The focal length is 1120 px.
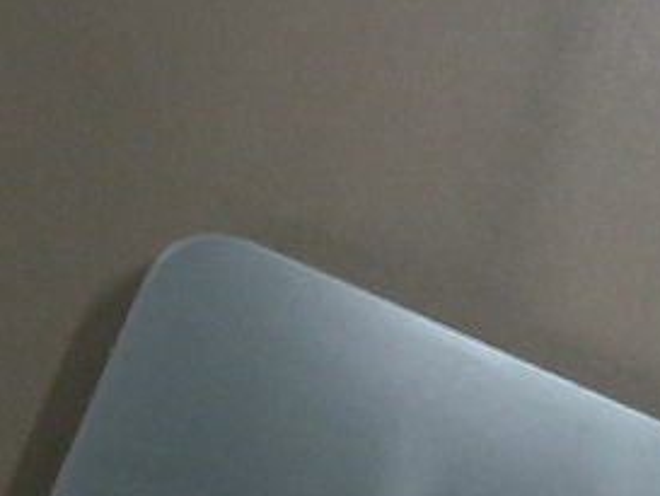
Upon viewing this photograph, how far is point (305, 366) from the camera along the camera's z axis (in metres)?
0.16

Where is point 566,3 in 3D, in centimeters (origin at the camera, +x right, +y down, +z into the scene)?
(3.7, -3.8, 17.8)

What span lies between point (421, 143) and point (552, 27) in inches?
1.10

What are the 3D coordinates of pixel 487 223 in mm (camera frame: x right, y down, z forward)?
(24, -4, 174)

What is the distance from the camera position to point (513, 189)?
0.17m

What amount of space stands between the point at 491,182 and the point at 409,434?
0.135ft

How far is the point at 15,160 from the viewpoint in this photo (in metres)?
0.17

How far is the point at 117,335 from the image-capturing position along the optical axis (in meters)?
0.17

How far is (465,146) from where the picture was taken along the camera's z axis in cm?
17.4

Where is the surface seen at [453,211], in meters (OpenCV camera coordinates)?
(0.019, -0.006, 0.173)

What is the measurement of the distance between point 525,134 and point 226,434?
0.07m

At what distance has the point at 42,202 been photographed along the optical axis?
16.5cm

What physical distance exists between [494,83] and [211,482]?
7.4cm

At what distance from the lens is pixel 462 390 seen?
0.17m

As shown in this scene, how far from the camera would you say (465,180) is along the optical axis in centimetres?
17.4

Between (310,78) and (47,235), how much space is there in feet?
0.15

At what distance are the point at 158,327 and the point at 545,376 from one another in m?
0.06

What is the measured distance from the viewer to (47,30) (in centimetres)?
16.7
